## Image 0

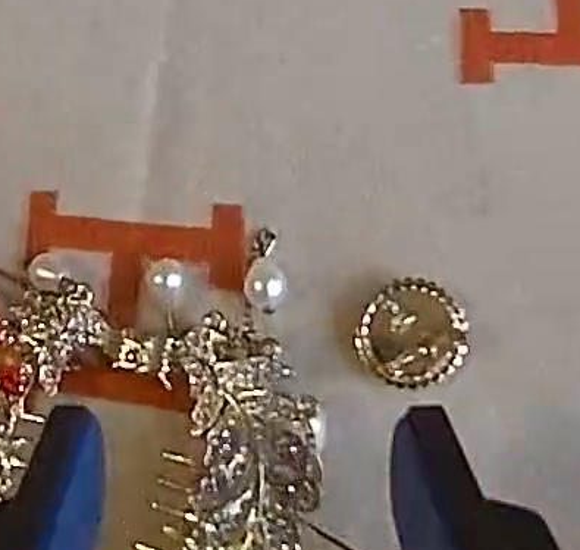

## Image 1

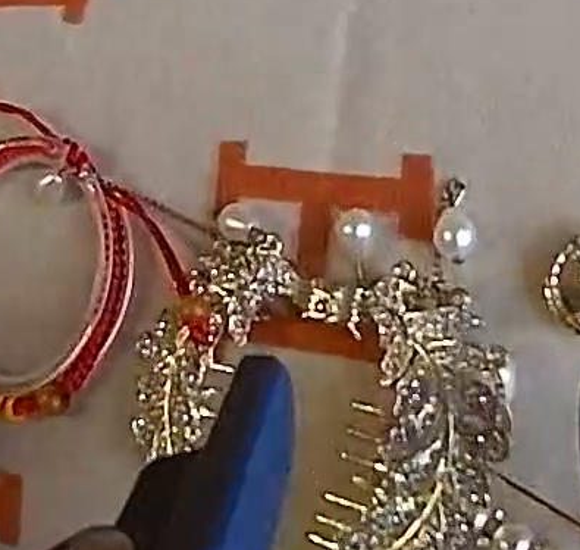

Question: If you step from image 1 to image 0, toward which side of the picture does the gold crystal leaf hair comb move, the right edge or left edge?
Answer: left edge

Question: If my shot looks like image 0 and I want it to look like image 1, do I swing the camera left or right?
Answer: left

